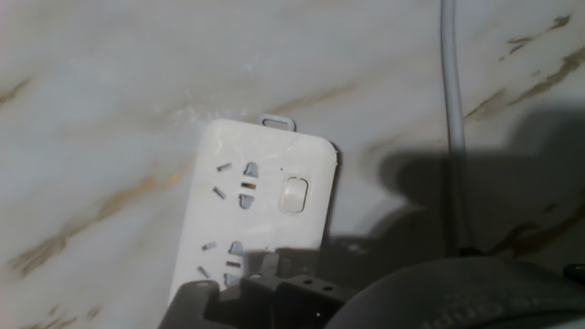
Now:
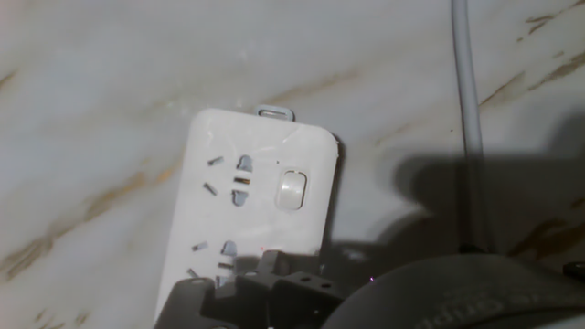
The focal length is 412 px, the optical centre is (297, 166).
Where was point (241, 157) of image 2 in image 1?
[248, 164]
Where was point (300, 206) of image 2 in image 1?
[302, 210]
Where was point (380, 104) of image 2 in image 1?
[374, 115]
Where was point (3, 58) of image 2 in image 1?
[17, 66]
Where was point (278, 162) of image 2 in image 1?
[282, 169]
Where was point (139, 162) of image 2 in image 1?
[149, 166]
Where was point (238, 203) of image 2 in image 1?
[244, 206]
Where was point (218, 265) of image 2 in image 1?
[225, 263]
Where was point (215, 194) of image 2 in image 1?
[223, 197]
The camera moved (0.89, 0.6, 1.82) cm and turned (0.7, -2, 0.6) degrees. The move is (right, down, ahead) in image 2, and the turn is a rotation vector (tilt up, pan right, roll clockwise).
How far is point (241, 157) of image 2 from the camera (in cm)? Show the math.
Match in image 1: (248, 164)
Lens distortion: small
With the camera's turn undone = (248, 164) rotated by (-0.7, 2, -0.6) degrees = (263, 169)
Shift in x = 263 - 241 = 22 px
Pixels from centre = 263 - 297 = -34 px
Depth = (focal length * move right - pixels from centre * move ahead) / shift = (412 * 0.89 - (-34) * 1.82) / 22 = (366.68 - (-61.88)) / 22 = 428.56 / 22 = 19.5 cm
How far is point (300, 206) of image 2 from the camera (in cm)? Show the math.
Match in image 1: (302, 210)
Lens distortion: small
With the camera's turn undone = (302, 210) rotated by (-0.7, 2, -0.6) degrees = (317, 215)
Shift in x = 317 - 300 = 17 px
Pixels from centre = 317 - 297 = 20 px
Depth = (focal length * move right - pixels from centre * move ahead) / shift = (412 * 0.89 - 20 * 1.82) / 17 = (366.68 - 36.4) / 17 = 330.28 / 17 = 19.4 cm
